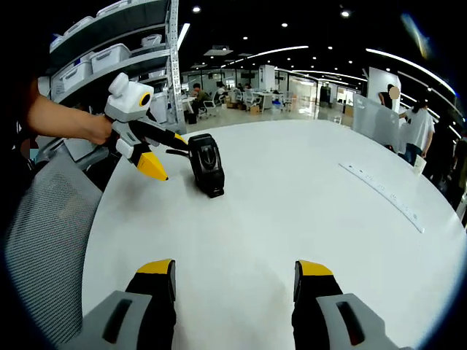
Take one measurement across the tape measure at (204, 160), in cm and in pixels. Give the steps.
Physical size ~ 11.1 cm
Opposite edges: (198, 134), (214, 197)
Size in the image = sqrt((214 - 198)**2 + (197 - 134)**2) = 65 px
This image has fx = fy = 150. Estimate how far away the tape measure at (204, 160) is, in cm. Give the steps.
Depth = focal length * physical size / size in the image = 150 * 11.1 / 65 = 25.6 cm
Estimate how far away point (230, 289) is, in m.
0.133
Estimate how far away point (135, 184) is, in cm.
29.9
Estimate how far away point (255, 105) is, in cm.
419.0
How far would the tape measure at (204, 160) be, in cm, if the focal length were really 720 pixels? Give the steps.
Depth = focal length * physical size / size in the image = 720 * 11.1 / 65 = 123.0 cm
